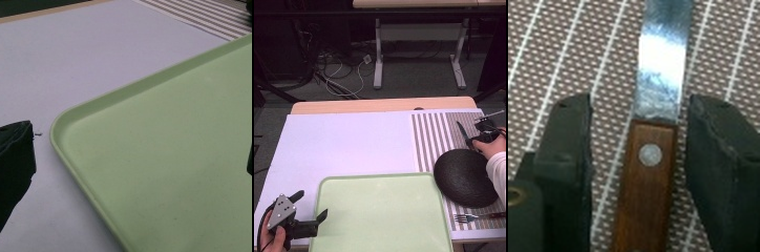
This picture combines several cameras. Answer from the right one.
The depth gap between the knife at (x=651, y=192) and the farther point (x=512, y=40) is 33 mm.
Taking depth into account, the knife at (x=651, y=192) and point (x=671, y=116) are 19 mm apart.
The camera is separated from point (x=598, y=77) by 128 mm.
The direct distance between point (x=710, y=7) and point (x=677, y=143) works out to 55 mm.
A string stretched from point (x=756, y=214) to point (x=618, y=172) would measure 56 mm.
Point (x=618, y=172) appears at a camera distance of 122 mm.
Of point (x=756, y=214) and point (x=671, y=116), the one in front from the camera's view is point (x=756, y=214).
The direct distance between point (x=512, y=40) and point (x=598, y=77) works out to 30 mm.
